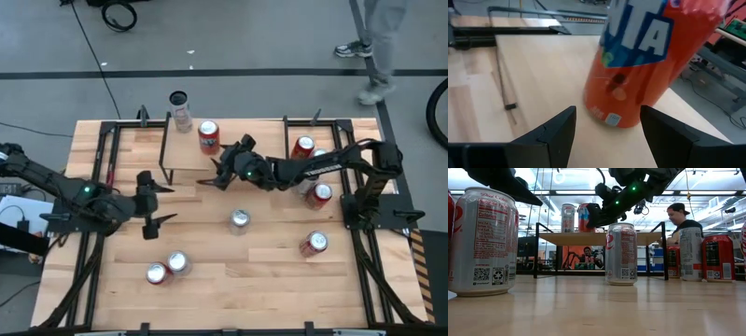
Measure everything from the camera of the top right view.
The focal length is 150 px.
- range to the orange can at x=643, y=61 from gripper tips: 4.2cm
